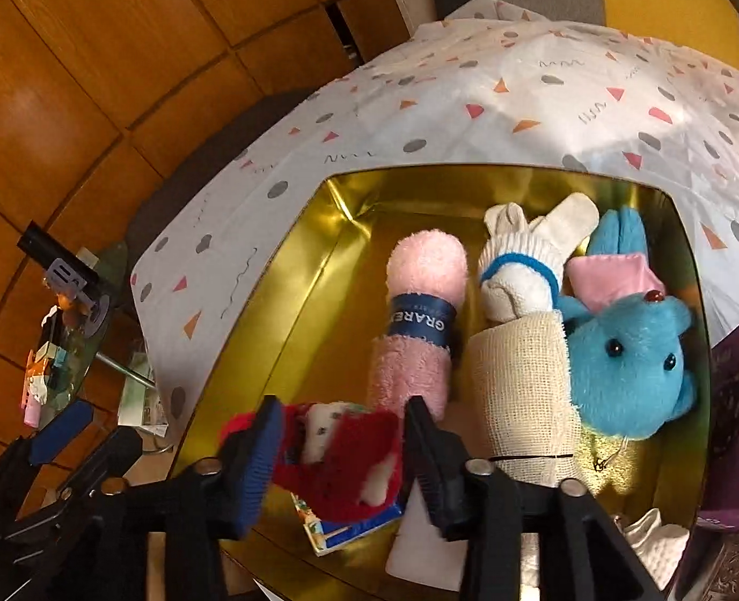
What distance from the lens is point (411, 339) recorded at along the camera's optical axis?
0.165 meters

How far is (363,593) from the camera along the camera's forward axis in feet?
0.424

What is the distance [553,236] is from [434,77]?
0.345 m

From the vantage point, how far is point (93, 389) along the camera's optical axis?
0.837 meters

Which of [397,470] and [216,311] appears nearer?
[397,470]

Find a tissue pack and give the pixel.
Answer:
(350, 528)

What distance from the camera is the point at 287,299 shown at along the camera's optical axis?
0.246m

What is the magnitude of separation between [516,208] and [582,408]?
134 mm

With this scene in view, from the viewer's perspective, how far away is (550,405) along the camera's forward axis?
0.392ft

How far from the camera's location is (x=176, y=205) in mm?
528

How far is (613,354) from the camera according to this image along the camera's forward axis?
0.114 meters

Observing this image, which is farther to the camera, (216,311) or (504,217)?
(216,311)

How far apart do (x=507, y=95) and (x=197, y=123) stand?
800 millimetres

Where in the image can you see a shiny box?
[736,579]

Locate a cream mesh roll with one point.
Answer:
(521, 401)

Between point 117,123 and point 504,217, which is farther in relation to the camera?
point 117,123

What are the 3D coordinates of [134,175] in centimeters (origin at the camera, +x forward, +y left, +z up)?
(66.4, 61.1, 34.1)

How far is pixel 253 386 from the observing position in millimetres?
221

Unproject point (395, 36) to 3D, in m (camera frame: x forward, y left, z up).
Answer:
(1.036, -0.133, 1.085)

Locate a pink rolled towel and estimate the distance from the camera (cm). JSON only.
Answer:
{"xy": [416, 327], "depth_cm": 17.0}

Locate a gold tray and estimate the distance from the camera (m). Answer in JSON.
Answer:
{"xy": [307, 283], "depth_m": 0.265}

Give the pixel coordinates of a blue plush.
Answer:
(628, 363)

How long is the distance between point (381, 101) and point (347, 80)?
24.2 centimetres
